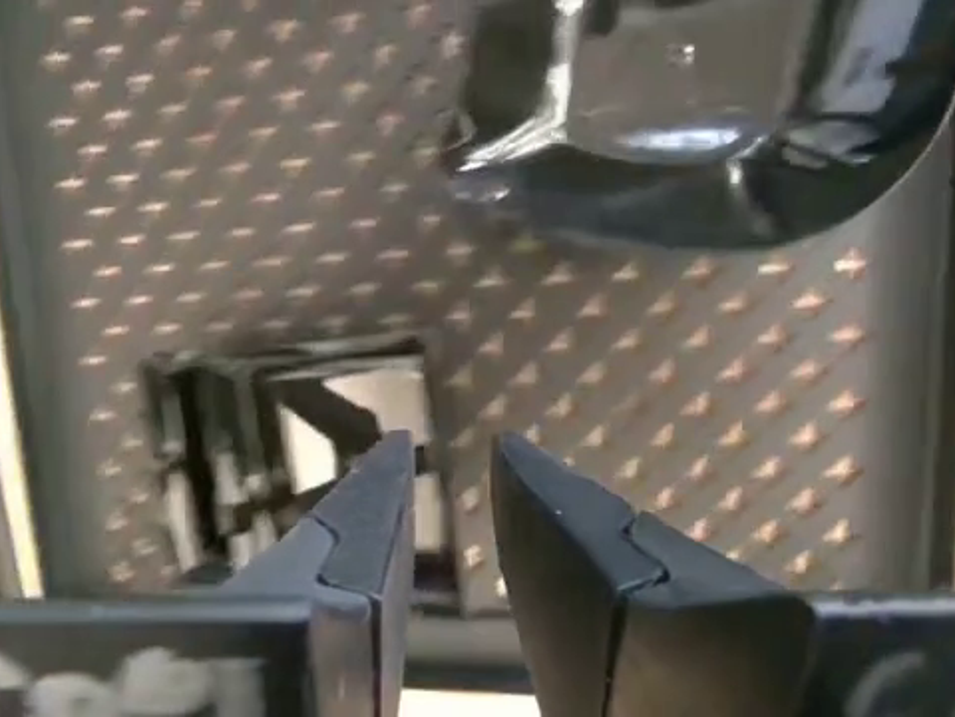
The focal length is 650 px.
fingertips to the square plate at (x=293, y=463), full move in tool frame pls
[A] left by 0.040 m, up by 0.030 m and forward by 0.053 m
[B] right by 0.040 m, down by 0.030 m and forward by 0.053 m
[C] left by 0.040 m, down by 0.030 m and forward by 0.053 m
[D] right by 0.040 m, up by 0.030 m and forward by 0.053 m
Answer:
C
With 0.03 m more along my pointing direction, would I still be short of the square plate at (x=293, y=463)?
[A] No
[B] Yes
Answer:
B
